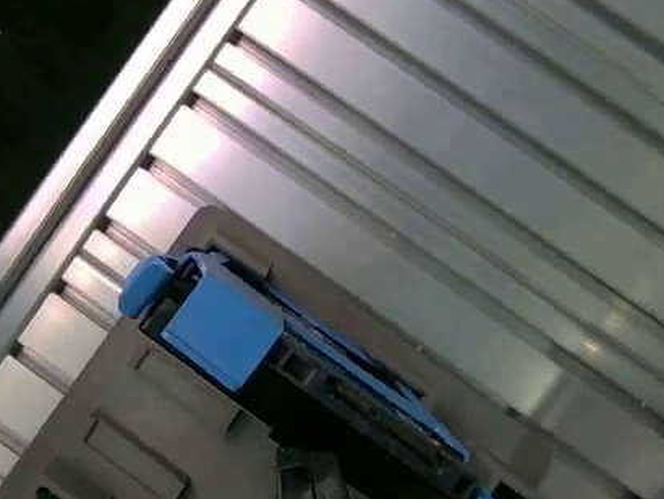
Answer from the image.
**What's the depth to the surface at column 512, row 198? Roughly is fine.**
Approximately 13 inches.

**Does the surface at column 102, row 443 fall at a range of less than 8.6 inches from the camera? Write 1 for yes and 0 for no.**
0

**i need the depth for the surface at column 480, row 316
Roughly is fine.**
Approximately 13 inches.

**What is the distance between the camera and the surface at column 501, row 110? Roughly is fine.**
Approximately 13 inches.

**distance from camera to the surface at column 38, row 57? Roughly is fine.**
Approximately 44 inches.

